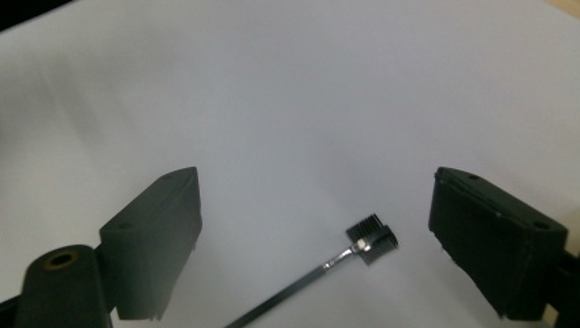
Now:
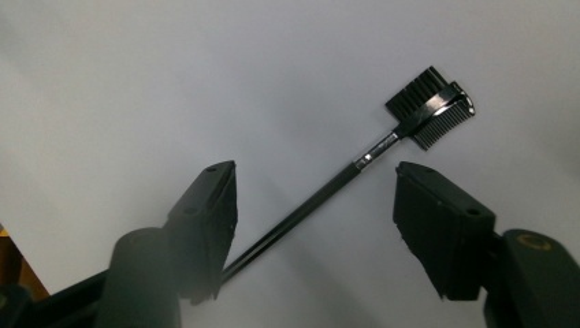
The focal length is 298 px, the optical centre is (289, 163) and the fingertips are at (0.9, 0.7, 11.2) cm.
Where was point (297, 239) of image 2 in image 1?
[276, 316]
